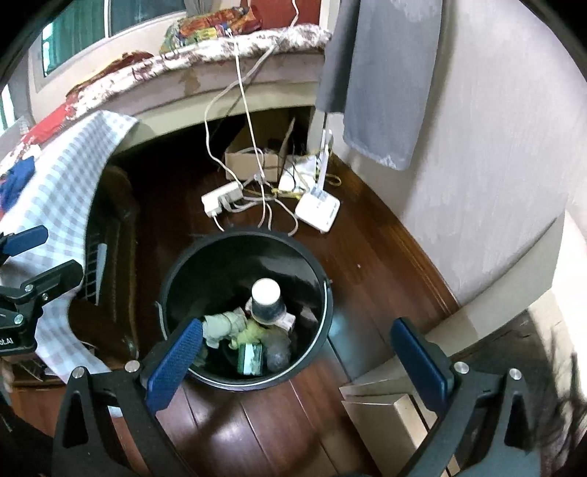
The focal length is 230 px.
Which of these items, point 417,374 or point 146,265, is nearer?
point 417,374

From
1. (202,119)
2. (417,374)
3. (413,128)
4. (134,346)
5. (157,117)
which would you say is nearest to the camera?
(417,374)

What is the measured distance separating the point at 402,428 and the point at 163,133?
2.769ft

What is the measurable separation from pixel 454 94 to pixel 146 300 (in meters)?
0.88

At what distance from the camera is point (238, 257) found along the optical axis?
0.39 m

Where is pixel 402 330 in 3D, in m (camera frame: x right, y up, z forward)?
(0.050, -0.036, 0.093)

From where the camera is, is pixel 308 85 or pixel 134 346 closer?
pixel 134 346

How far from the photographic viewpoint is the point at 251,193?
73.9cm

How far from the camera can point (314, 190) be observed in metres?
0.70

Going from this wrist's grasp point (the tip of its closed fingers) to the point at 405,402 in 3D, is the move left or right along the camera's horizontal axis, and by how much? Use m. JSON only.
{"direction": "right", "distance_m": 0.109}

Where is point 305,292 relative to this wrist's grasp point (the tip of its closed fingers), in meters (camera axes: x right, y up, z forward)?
(0.015, -0.033, 0.263)

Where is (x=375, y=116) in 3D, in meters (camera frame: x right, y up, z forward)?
(0.137, 0.234, 0.318)

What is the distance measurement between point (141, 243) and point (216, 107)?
48.5cm

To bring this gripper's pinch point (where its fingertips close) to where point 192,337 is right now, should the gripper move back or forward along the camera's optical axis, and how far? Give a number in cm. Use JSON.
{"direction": "back", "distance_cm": 3.4}

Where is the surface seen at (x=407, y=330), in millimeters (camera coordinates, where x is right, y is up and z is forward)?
(51, -35, 90)

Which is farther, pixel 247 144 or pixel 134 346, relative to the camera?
pixel 247 144

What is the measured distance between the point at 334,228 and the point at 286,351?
400 mm

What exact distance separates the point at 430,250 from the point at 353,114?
15.69 inches

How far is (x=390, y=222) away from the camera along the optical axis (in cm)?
63.8

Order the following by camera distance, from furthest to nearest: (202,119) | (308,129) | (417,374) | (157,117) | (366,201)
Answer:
1. (308,129)
2. (366,201)
3. (202,119)
4. (157,117)
5. (417,374)

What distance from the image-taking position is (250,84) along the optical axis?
529mm

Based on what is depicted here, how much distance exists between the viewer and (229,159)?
0.71 meters

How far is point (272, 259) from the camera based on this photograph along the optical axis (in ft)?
1.29

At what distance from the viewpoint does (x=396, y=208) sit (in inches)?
24.01

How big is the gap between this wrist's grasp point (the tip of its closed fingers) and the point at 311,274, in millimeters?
205

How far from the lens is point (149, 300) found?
19.88 inches

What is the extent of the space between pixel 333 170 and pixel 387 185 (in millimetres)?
274
